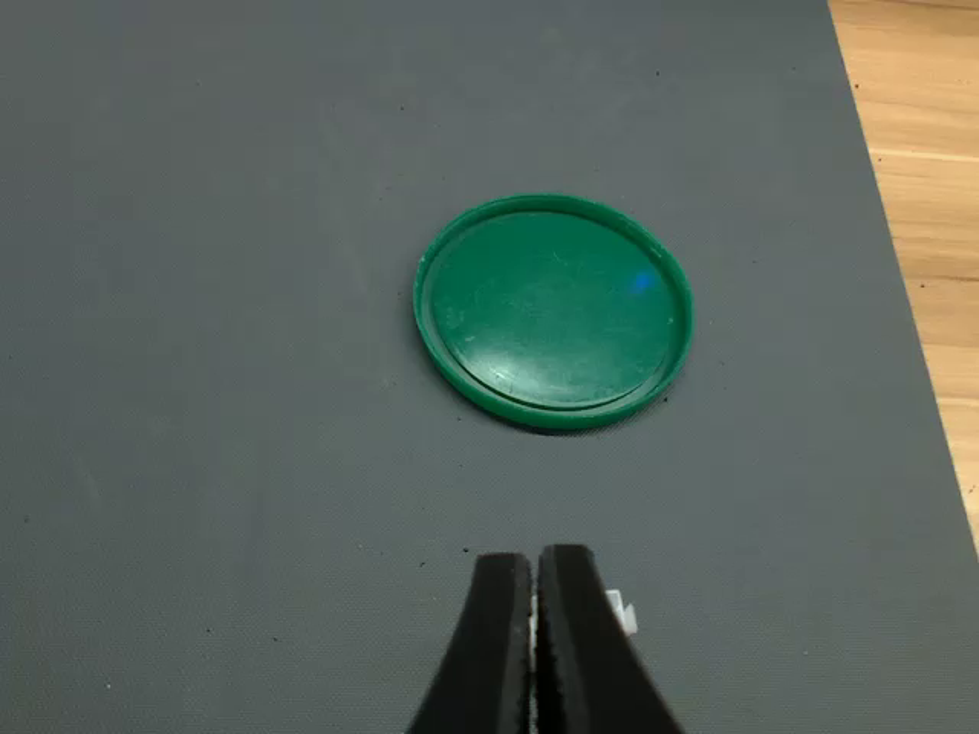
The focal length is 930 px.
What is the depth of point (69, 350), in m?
0.273
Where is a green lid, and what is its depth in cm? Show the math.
Location: (556, 309)
Endpoints: (416, 277), (689, 345)
Apparent span = √((689 - 416)² + (345 - 277)²) = 281 px
Real span ≈ 8.5 cm
Depth = focal length · real span / apparent span = 930 · 8.5 / 281 = 28.1 cm
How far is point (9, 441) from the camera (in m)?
0.256
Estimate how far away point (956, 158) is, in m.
0.343
